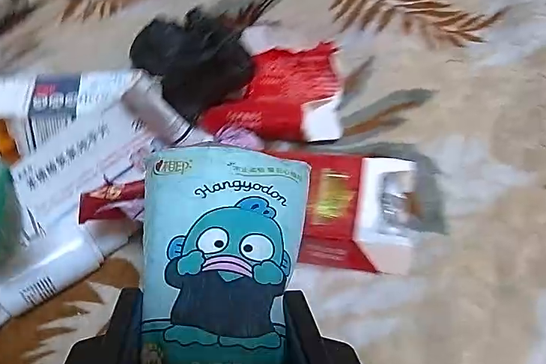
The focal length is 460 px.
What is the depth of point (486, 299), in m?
0.17
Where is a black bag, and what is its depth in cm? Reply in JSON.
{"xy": [195, 63], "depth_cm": 25.2}
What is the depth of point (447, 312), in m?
0.17
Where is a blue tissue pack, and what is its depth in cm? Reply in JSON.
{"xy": [225, 265], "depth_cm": 11.4}
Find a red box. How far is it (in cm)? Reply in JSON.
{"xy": [352, 220], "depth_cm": 20.0}
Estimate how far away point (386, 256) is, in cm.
19.3
